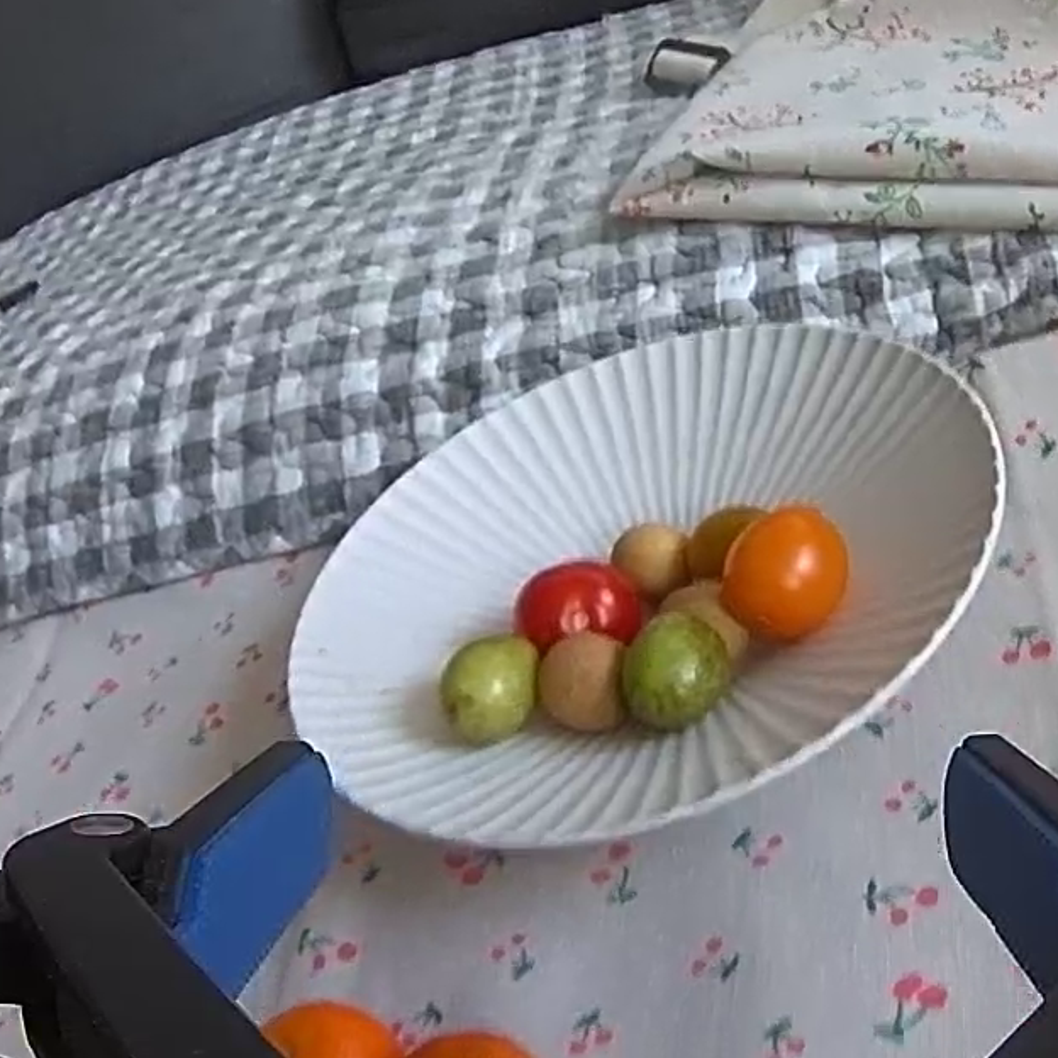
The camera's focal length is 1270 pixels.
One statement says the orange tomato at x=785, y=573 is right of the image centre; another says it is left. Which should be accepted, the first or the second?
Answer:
The first.
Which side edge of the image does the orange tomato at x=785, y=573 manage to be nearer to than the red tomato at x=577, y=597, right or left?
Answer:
Right.
